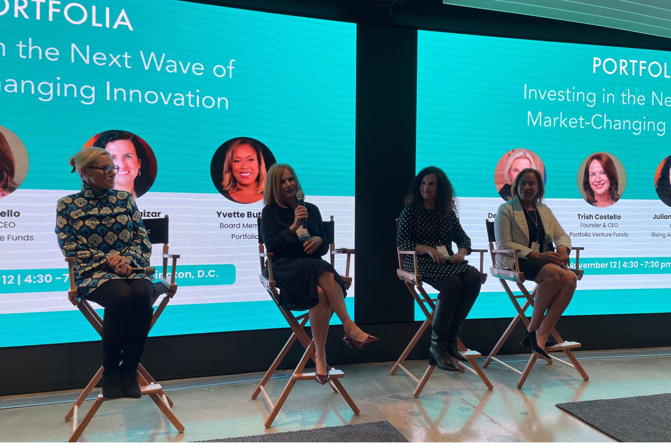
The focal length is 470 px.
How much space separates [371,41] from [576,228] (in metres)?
2.43

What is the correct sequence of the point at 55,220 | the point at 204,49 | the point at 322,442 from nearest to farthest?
1. the point at 322,442
2. the point at 55,220
3. the point at 204,49

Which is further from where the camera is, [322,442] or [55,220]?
[55,220]

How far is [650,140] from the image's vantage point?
4.38 metres

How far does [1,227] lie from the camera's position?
9.90 feet

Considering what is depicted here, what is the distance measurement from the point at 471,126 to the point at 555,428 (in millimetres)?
2461

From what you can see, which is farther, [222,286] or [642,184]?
[642,184]

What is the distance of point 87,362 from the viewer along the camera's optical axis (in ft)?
10.4

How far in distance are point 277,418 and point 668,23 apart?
4.75 meters

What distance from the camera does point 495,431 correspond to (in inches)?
97.4

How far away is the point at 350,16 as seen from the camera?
378 cm

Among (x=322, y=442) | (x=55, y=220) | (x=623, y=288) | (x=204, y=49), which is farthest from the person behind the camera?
(x=623, y=288)

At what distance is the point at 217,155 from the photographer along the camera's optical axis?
11.4 feet

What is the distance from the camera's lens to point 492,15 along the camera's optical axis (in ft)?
13.3

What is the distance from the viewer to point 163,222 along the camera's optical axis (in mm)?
2930

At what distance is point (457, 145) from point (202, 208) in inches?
85.4

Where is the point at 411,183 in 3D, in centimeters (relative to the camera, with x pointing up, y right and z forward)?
(32, 60, 369)

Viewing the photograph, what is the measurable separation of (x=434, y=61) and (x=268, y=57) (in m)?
1.41

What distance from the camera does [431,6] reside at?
12.9ft

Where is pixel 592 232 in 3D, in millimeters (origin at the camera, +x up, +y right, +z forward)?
(-80, 2312, 4215)

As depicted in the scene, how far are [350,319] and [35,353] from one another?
2.11 metres

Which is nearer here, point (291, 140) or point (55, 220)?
point (55, 220)

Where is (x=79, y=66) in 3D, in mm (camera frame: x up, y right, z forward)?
(1070, -1738, 3186)
